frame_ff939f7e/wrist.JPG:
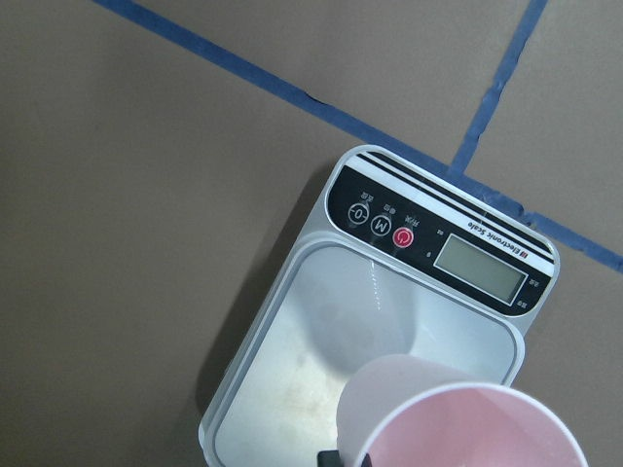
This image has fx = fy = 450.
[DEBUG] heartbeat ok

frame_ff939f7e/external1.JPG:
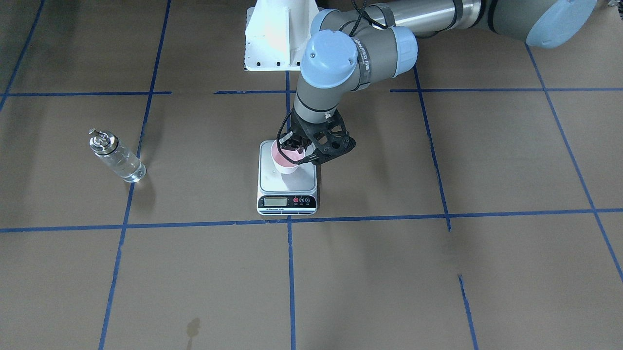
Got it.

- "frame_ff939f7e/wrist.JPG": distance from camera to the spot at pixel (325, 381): 10.0 in
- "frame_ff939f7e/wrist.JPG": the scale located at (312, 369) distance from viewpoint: 9.9 in
